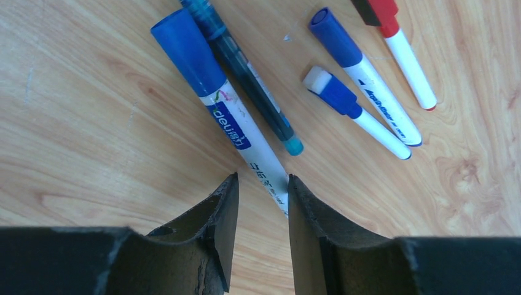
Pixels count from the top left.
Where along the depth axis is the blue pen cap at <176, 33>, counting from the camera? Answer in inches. Approximately 3.7 in.
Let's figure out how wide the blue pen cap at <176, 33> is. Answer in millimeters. About 15 mm, judging by the image.
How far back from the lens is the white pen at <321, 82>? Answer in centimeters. Roughly 13.2 cm from the viewpoint.
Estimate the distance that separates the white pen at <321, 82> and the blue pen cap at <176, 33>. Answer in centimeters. The distance is about 7.1 cm.
